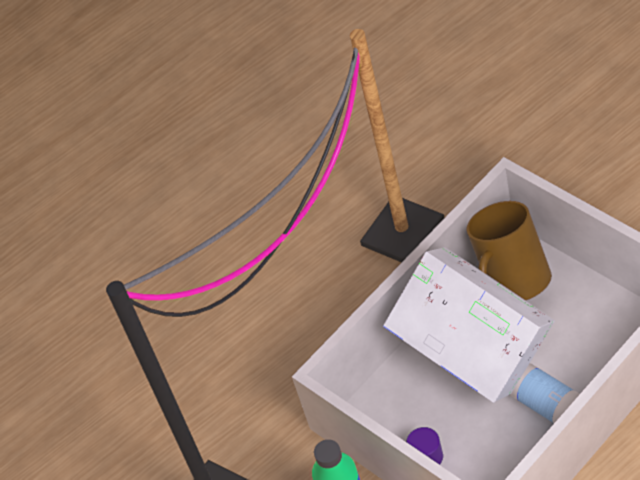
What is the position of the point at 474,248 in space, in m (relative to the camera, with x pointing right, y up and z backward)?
(0.190, -0.010, -2.226)

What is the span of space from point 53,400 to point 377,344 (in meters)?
0.429

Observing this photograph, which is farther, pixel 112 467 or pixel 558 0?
pixel 558 0

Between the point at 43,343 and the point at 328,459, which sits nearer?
the point at 328,459

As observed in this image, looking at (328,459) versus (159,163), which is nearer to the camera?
(328,459)

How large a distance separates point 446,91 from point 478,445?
1.874 feet

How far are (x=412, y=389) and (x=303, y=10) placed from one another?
689 millimetres

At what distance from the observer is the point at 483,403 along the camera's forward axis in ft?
7.199

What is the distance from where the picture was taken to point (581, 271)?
2285 millimetres

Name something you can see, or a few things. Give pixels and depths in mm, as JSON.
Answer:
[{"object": "box", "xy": [468, 323], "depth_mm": 2108}]

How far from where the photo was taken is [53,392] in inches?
91.35

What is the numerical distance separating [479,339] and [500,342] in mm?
26

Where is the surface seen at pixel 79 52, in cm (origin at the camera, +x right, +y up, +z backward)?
(-35.7, 27.8, -268.2)

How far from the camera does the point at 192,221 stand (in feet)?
8.037

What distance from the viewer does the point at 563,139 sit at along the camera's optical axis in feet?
7.945

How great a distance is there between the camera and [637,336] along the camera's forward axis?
2.075 meters

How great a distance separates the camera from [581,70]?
2.489 meters

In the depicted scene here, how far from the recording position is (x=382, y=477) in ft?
7.064
